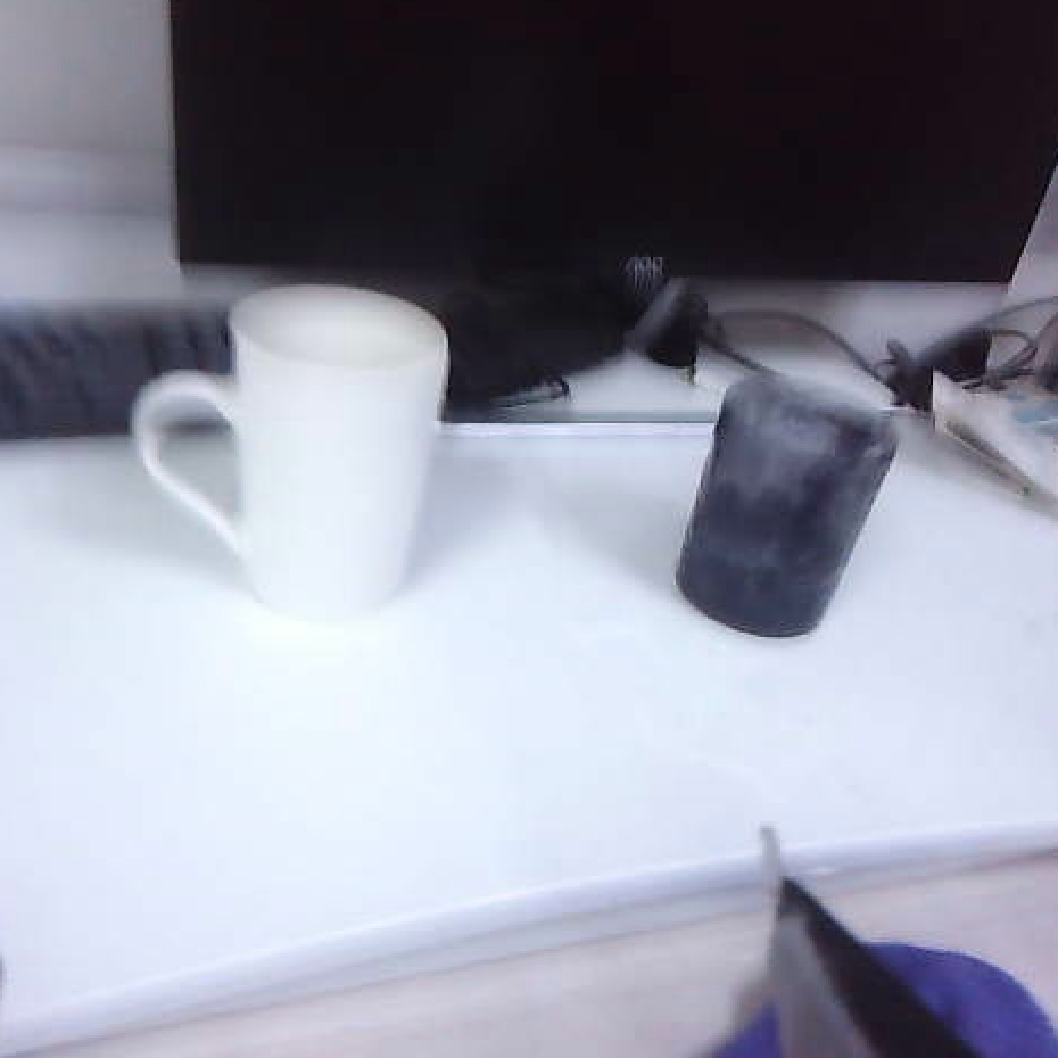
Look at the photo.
Q: If you cut the picture in two and binned the half without the black cup located at (799,460), which half, right or left, did you bin?
A: left
Q: Which side of the black cup located at (799,460) would you tap to send it toward the middle of the picture, left or right?
A: right
